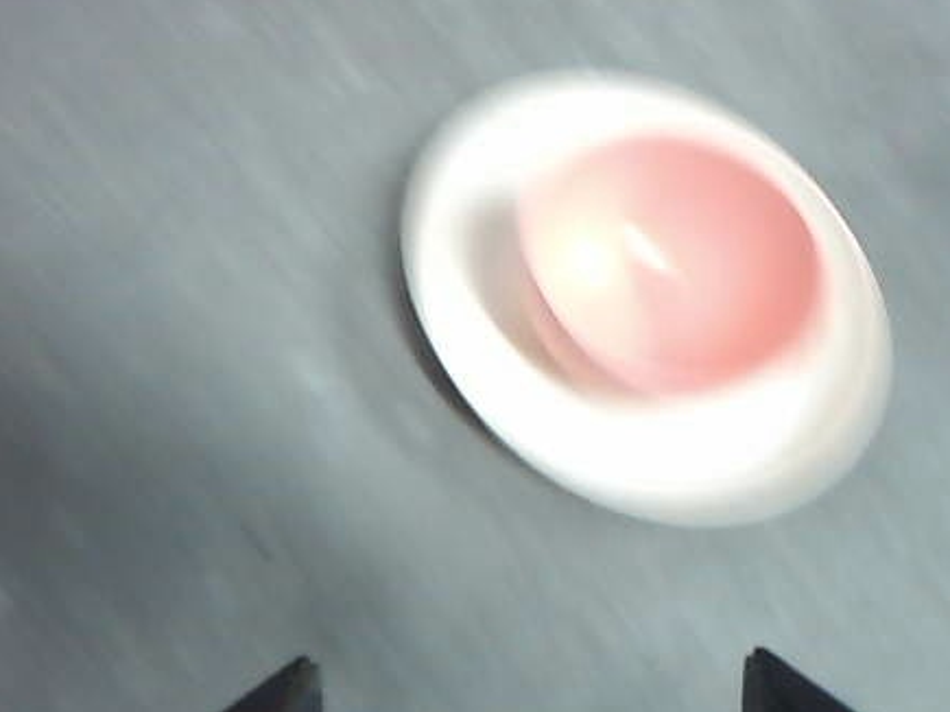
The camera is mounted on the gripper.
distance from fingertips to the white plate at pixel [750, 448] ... 29 cm
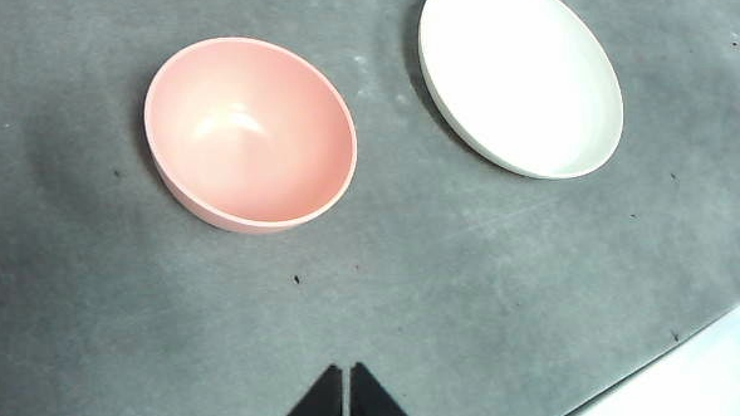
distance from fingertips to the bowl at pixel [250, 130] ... 28 cm
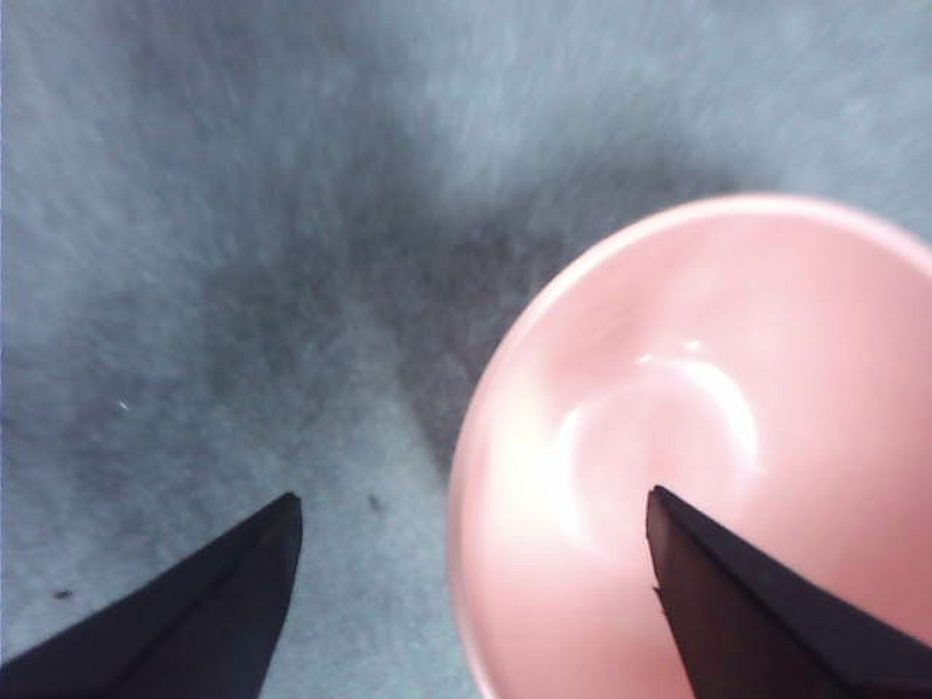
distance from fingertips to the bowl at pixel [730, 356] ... 8 cm
